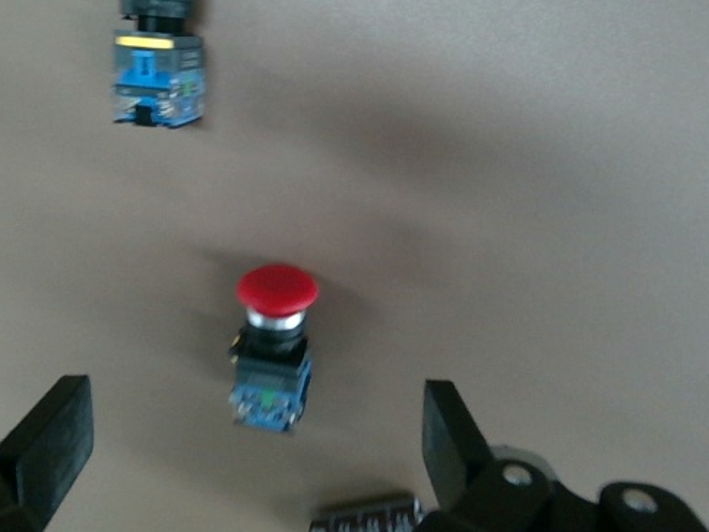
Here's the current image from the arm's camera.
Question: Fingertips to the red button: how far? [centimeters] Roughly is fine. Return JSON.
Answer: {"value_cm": 11}

